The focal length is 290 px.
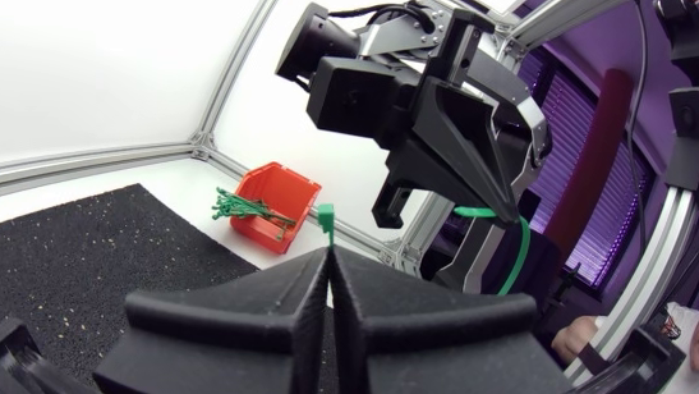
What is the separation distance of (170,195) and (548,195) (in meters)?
3.036

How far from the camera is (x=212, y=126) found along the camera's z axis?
0.815 metres

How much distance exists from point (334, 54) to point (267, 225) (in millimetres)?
388

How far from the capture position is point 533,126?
334 mm

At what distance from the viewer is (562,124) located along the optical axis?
88.76 inches

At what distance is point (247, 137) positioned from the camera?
827mm

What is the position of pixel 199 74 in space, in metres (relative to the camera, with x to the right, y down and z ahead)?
(-0.411, -0.334, 0.672)

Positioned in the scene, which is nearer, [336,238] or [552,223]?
[336,238]

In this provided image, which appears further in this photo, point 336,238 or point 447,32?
point 336,238

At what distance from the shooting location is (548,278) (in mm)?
1023

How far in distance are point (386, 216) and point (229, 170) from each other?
0.721 m

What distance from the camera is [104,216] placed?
33.7 centimetres

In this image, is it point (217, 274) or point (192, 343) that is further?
point (217, 274)

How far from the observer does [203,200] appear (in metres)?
0.605

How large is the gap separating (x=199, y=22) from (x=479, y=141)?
705 mm

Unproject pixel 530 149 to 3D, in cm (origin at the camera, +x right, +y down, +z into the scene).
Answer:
(25.9, -6.3, 35.0)

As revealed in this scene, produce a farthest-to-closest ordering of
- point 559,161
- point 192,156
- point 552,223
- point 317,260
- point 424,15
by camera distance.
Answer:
point 559,161
point 552,223
point 192,156
point 424,15
point 317,260

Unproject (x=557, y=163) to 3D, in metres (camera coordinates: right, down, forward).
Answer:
(2.092, -0.290, 2.343)

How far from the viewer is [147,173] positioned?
0.556 m

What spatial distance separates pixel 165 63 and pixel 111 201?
13.86 inches

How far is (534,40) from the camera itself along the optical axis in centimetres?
58.4

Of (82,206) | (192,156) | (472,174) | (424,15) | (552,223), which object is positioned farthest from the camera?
(552,223)

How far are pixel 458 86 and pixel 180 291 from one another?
1.281 ft
